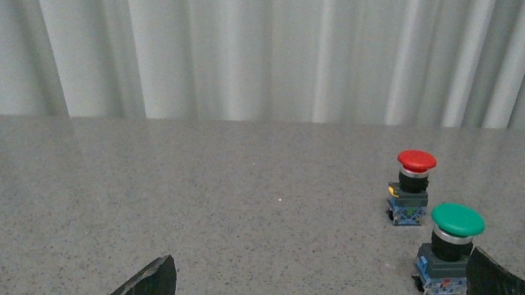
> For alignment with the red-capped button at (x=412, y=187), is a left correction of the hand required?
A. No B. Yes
A
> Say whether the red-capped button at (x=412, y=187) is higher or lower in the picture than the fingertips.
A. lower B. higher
B
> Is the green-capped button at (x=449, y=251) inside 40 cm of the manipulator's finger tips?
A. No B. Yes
B
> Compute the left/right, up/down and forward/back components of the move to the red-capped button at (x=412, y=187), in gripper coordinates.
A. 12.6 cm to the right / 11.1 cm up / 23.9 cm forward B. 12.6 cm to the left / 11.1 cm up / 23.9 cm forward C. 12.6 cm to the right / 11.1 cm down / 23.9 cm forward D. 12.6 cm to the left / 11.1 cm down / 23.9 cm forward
C
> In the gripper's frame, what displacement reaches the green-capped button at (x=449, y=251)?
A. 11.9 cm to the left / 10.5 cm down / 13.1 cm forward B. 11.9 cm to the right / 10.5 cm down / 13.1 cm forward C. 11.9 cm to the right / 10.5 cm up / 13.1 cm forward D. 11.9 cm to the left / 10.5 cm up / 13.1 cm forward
B
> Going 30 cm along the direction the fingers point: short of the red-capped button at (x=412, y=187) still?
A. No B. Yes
A
